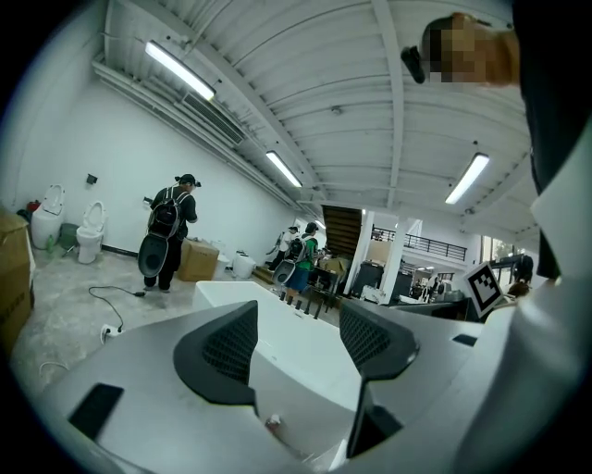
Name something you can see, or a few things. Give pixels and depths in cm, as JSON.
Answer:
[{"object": "tub", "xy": [222, 288], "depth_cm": 125.0}]

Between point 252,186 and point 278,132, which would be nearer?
point 278,132

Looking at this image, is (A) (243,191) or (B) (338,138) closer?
(B) (338,138)

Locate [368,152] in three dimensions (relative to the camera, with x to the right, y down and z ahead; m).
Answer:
(1.127, -1.349, 1.910)

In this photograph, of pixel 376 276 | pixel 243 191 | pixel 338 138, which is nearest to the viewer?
pixel 338 138

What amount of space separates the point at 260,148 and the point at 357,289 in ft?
12.502

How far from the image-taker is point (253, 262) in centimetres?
355.3

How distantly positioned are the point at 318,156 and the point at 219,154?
84.82 inches

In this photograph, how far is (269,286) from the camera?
341.8 centimetres

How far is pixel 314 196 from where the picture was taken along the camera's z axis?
13.951 feet

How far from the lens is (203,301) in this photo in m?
0.883

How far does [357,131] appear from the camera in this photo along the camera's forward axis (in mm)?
1604

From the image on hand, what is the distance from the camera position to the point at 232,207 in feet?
10.853

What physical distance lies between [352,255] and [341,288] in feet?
6.297

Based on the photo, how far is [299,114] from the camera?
1.604m

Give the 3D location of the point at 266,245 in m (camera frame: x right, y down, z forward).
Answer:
(-1.075, 0.334, 4.661)

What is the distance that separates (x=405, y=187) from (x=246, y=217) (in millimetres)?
3895

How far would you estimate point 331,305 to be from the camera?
3.157 metres
